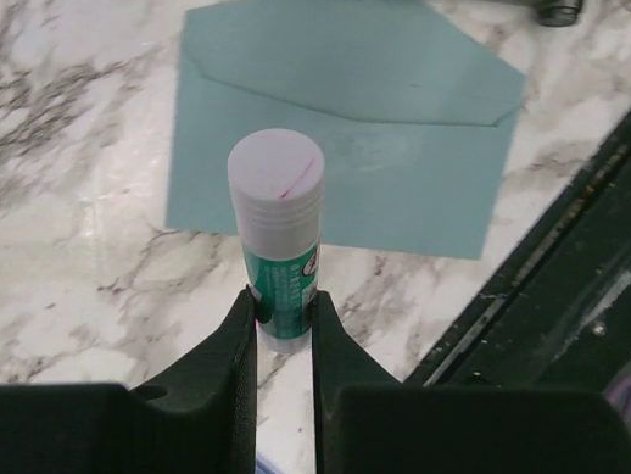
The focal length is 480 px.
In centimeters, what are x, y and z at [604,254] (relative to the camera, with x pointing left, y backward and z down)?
(-22.3, -36.7, 1.3)

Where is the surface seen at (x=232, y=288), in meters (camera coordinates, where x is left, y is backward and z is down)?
(0.056, -0.319, 0.034)

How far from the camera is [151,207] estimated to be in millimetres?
296

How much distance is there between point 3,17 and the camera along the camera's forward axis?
257mm

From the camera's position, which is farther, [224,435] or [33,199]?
[33,199]

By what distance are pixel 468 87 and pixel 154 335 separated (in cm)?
26.5

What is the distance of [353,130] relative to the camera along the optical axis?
30.6 cm

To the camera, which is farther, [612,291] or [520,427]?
[612,291]

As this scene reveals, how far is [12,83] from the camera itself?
10.45 inches

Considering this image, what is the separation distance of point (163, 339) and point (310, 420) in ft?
0.41

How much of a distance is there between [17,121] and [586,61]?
0.36 m

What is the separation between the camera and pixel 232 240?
311mm

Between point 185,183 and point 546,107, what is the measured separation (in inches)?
9.72

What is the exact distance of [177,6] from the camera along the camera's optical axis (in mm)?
271

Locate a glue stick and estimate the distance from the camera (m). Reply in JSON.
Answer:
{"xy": [275, 188], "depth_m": 0.092}

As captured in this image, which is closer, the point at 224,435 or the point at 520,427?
the point at 520,427

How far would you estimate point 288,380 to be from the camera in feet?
1.13

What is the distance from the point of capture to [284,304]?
13.1cm
